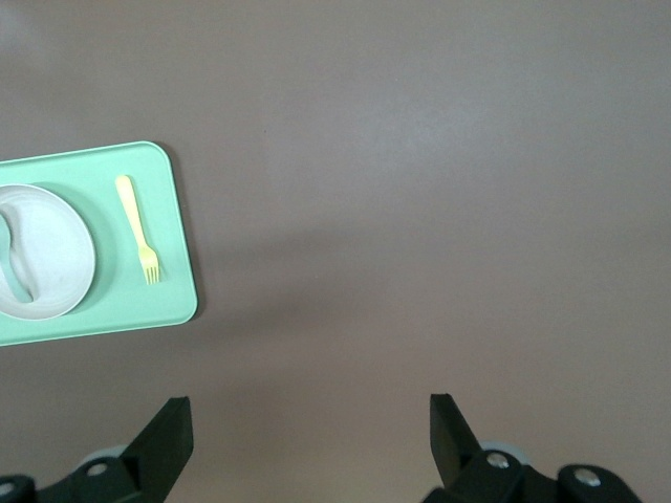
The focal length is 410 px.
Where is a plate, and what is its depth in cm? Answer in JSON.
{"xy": [52, 243], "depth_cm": 58.6}
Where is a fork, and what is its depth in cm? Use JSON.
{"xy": [124, 186], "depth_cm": 56.8}
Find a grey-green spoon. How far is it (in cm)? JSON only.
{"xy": [19, 290], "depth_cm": 58.8}
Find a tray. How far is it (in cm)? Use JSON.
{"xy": [120, 303], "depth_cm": 60.1}
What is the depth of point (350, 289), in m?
0.591
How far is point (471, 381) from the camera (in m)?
0.609
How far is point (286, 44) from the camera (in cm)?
53.6
